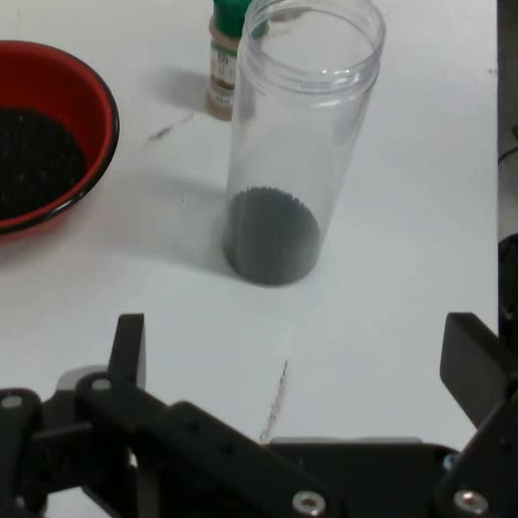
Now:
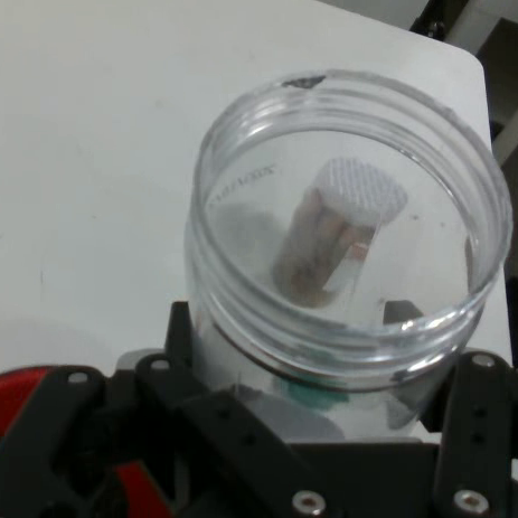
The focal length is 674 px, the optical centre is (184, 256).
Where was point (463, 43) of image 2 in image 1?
out of view
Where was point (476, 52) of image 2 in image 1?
out of view
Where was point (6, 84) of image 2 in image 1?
out of view
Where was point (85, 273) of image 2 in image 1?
[59, 6]
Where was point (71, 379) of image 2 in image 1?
on the gripper
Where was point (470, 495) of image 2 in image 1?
on the gripper
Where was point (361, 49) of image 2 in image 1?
out of view
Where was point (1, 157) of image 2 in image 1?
out of view
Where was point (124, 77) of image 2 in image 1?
out of view
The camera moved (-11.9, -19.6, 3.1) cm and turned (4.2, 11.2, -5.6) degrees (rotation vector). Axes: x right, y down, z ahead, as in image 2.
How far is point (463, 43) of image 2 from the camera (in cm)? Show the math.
Match in image 1: out of view, so can't triangulate
Depth by eye ≈ 121.4 cm
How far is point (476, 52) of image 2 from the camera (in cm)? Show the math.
Match in image 1: out of view, so can't triangulate
Depth by eye ≈ 122.5 cm
